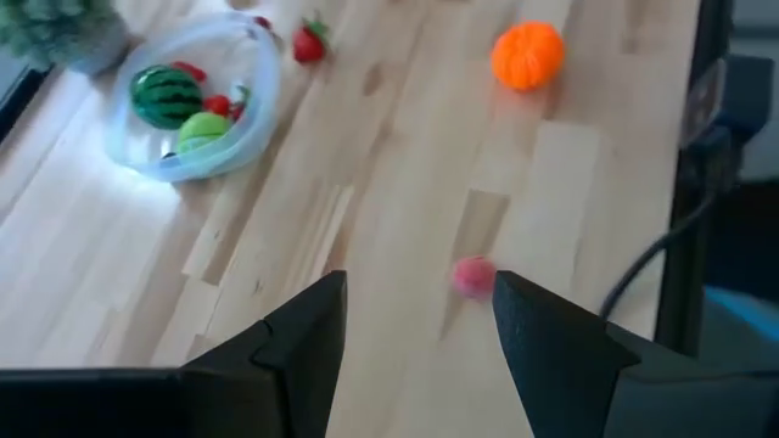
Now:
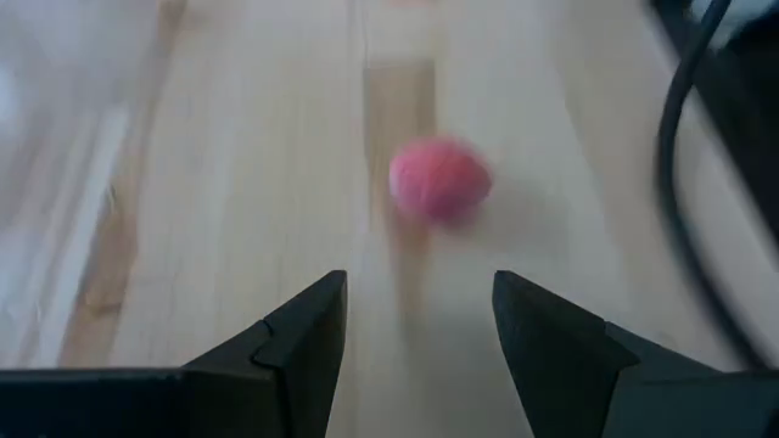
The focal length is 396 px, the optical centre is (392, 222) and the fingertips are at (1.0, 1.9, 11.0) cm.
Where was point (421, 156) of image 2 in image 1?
[469, 267]
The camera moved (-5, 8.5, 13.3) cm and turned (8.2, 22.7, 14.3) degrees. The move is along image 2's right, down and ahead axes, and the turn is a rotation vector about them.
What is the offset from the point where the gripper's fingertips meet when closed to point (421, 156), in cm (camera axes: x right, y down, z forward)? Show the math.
In image 1: (469, 267)
Lens distortion: small
Corrected for the turn = (469, 267) rotated by (-8.2, -22.7, -14.3) degrees = (328, 324)
Shift in y = 324 − 156 = 168 px
Pixels from centre = 324 − 222 = 102 px
Depth = (focal length × move down − pixels from centre × move ahead) ÷ shift = (396 × 8.5 − 102 × 13.3) ÷ 168 = (3366 − 1356.6) ÷ 168 = 2009.4 ÷ 168 = 12.0 cm
Right of the camera = (x − centre x) × depth ÷ focal length = (421 − 392) × 12.0 ÷ 396 = 0.9 cm
Down from the camera = (y − centre y) × depth ÷ focal length = (156 − 222) × 12.0 ÷ 396 = -2.0 cm
From the fingertips = (right, down, depth) − fingertips = (0.9, -2.0, 12.0) − (1.0, 1.9, 11.0) = (-0.1, -3.9, 1.0) cm
Would closing now pinch that exact spot? no
